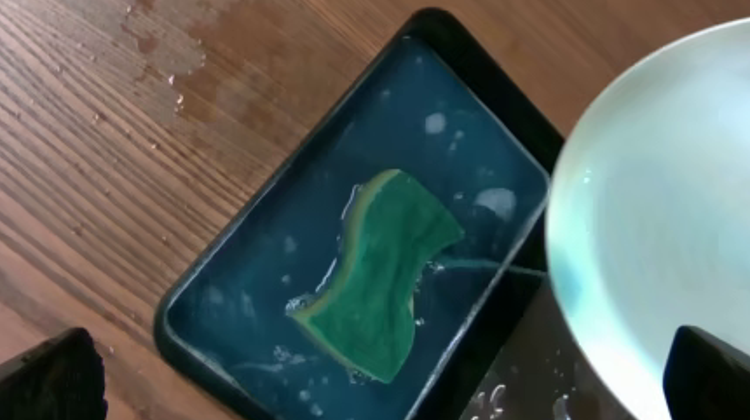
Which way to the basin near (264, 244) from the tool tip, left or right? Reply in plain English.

Left, I think.

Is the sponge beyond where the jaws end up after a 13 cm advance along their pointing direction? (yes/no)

yes

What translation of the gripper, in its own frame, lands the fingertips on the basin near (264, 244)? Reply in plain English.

The gripper should go 7.4 cm to the left, 12.7 cm down and 21.5 cm forward.

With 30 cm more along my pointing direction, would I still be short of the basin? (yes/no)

no

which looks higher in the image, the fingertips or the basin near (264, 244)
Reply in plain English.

The basin near (264, 244) is higher in the image.

